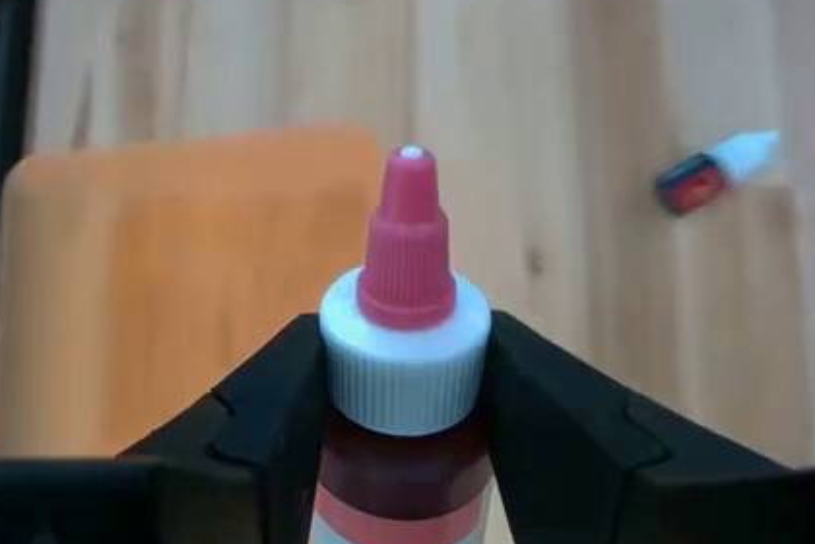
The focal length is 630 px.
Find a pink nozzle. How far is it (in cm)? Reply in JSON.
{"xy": [406, 230], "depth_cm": 8.8}
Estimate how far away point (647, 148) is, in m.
0.271
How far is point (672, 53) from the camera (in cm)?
27.2
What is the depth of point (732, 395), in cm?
24.9
